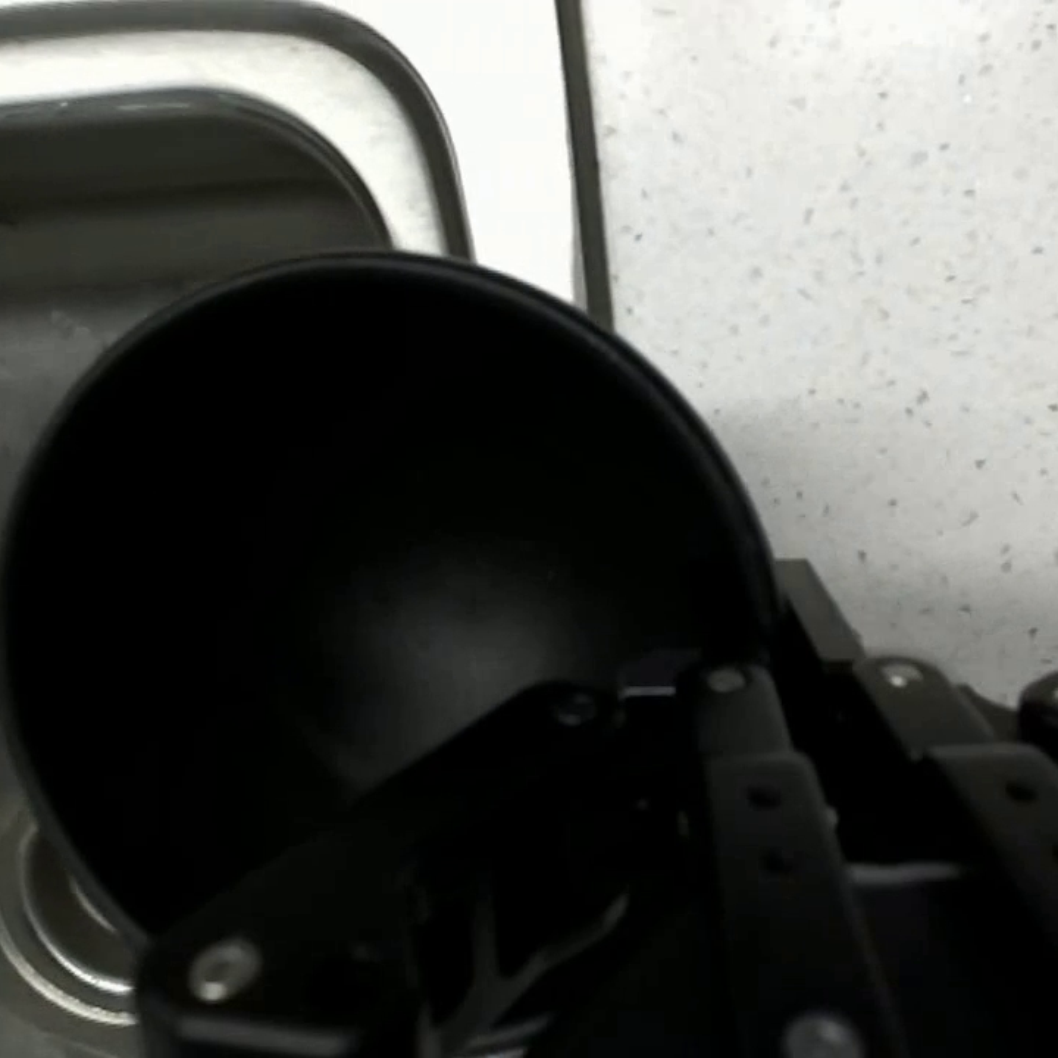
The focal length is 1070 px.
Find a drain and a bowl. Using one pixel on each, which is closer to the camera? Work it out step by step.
Drain: at (60, 927), depth ~ 46.7 cm
Bowl: at (340, 487), depth ~ 20.1 cm
Compare the depths: 20.1 < 46.7
Closer: bowl
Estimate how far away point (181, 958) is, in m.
0.09
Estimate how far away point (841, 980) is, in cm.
7.3
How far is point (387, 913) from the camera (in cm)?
9.3
